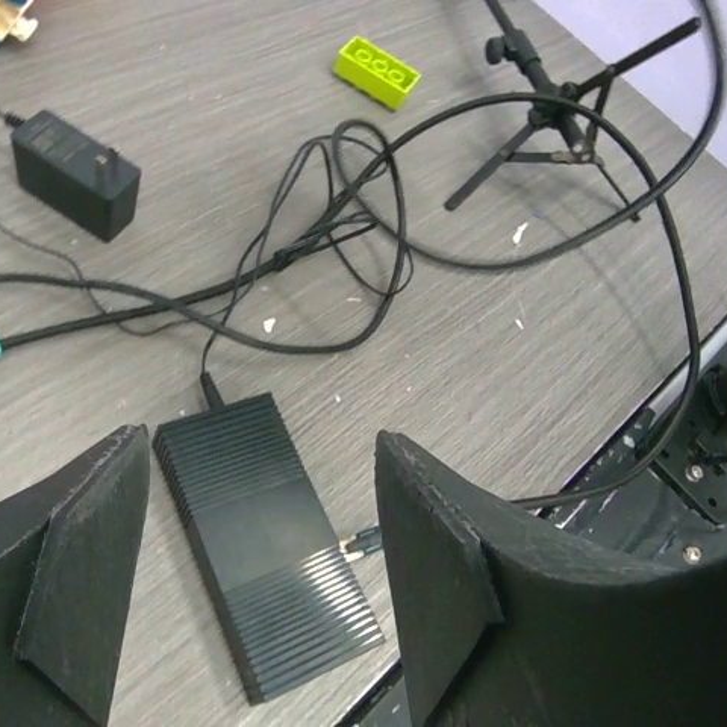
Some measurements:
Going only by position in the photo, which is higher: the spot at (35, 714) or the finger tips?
The finger tips are higher in the photo.
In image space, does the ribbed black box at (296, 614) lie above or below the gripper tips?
The ribbed black box at (296, 614) appears below the gripper tips in the frame.
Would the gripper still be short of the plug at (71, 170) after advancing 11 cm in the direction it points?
Yes.
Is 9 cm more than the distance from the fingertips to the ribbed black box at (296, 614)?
No.
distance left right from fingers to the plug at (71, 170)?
Just about 111 mm left.
